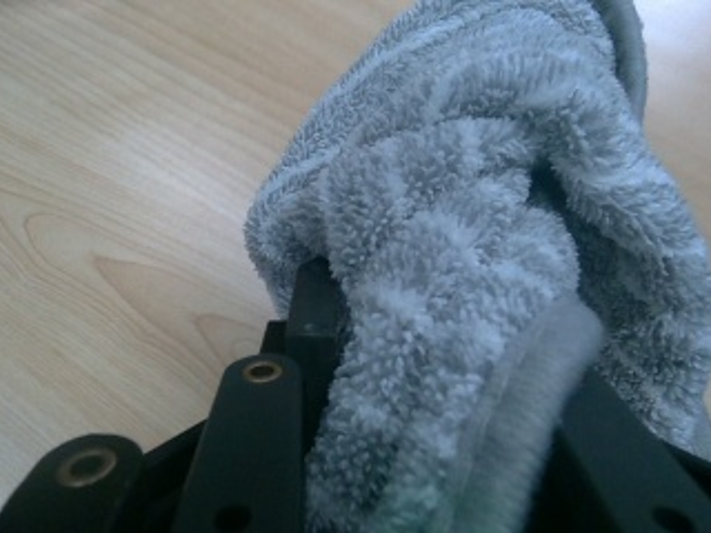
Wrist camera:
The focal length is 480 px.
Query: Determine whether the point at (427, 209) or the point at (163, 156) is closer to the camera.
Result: point at (427, 209)
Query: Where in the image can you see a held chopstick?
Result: no held chopstick in this image
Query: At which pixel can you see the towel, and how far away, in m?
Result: (489, 256), 0.074 m
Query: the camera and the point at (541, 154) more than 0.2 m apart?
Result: no
